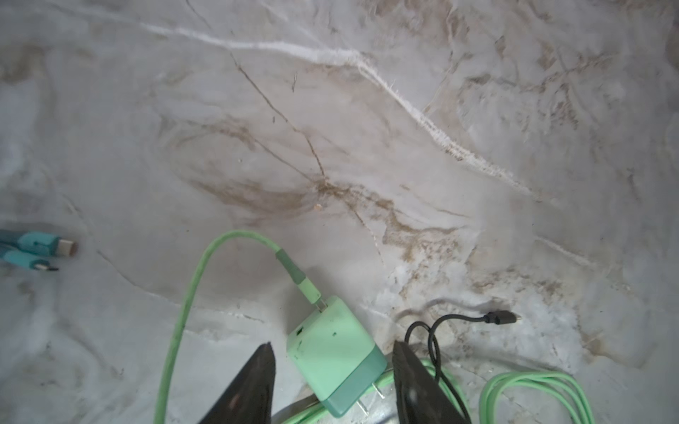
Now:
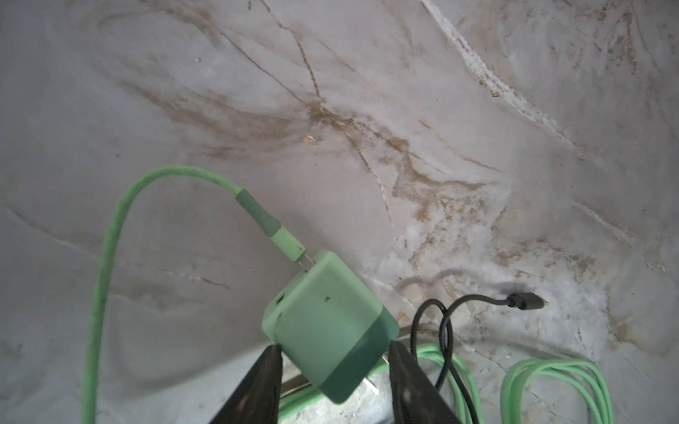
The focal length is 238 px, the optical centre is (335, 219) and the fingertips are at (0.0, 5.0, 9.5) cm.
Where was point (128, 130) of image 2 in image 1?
[194, 213]
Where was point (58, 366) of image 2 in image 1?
[146, 385]
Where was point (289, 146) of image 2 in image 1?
[304, 213]
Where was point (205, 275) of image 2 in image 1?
[246, 312]
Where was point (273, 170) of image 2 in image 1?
[292, 232]
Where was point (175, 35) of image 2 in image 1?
[225, 145]
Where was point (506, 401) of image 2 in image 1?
[484, 406]
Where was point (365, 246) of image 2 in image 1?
[364, 283]
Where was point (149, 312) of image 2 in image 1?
[208, 342]
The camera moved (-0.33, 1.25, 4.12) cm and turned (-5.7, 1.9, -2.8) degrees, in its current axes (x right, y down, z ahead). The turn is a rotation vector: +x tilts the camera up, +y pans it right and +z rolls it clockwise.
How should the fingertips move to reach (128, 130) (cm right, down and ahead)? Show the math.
Same point in image 1: (194, 213)
Lens distortion: small
Without the rotation = (194, 213) rotated by (5.7, -1.9, 2.8) degrees = (183, 181)
Parallax in x = 183 - 128 = 55 px
Pixels from centre = 183 - 335 = -152 px
Depth = (focal length * move right - pixels from centre * move ahead) / parallax = (238 * (-0.33) - (-152) * 4.12) / 55 = (-78.54 - (-626.24)) / 55 = 547.7 / 55 = 10.0 cm
Right of the camera: about -8.7 cm
Down from the camera: about -3.5 cm
Offset = (right, down, depth) - fingertips = (-8.7, -3.5, 10.0) - (0.0, 5.0, 9.5) = (-8.7, -8.5, 0.5) cm
If I closed now, would that point be between the fingertips? no
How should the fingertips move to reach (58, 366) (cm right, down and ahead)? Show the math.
Same point in image 1: (146, 385)
Lens distortion: small
Without the rotation = (146, 385) rotated by (5.7, -1.9, 2.8) degrees = (138, 347)
Parallax in x = 138 - 58 = 80 px
Pixels from centre = 138 - 335 = -197 px
Depth = (focal length * move right - pixels from centre * move ahead) / parallax = (238 * (-0.33) - (-197) * 4.12) / 80 = (-78.54 - (-811.64)) / 80 = 733.1 / 80 = 9.2 cm
Right of the camera: about -10.8 cm
Down from the camera: about 5.3 cm
Offset = (right, down, depth) - fingertips = (-10.8, 5.3, 9.2) - (0.0, 5.0, 9.5) = (-10.8, 0.3, -0.3) cm
If I closed now, would that point be between the fingertips? no
